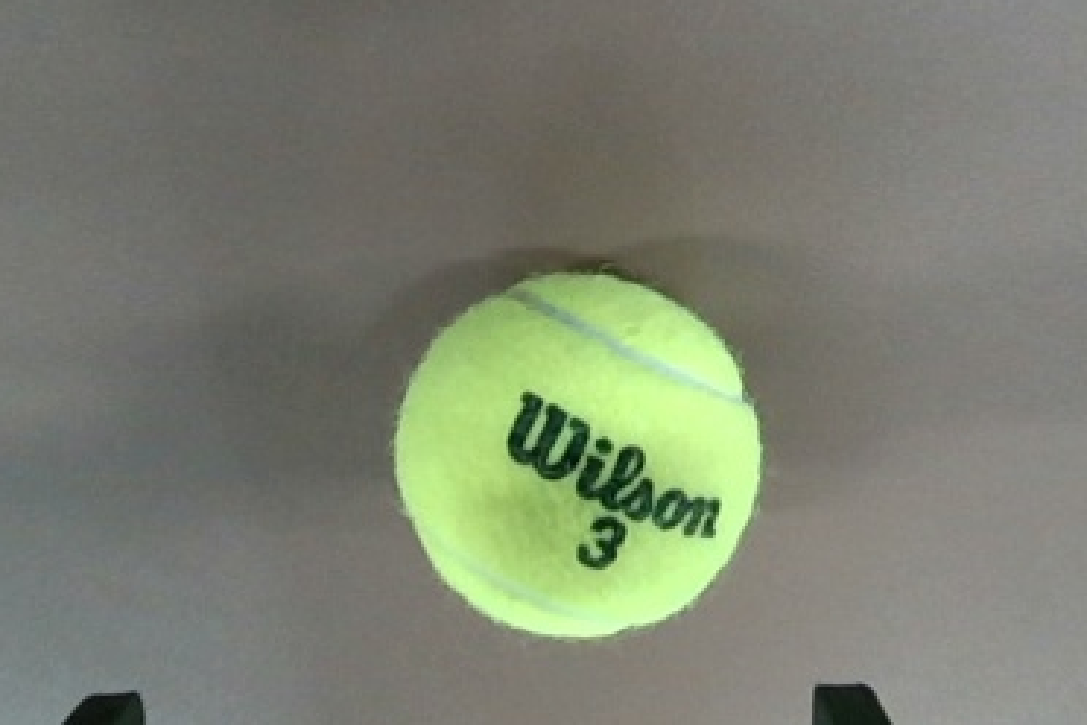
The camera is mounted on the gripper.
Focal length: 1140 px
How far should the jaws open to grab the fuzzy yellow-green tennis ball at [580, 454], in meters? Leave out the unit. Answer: 0.066
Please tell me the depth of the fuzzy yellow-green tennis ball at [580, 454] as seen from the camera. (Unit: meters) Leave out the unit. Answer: 0.191
